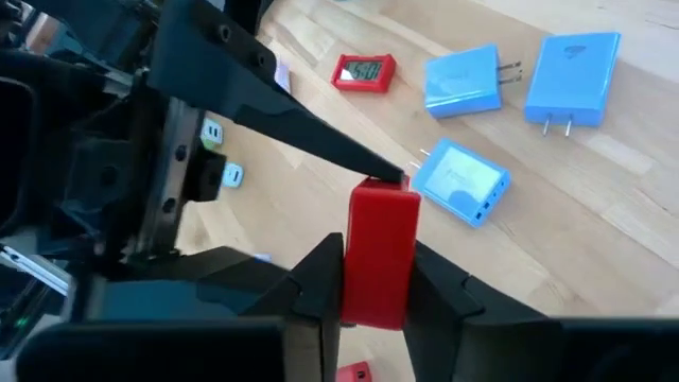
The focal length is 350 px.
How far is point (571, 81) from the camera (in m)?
0.228
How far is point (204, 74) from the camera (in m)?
0.100
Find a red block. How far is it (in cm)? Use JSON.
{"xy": [383, 205], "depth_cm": 8.1}
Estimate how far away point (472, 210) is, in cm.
24.1
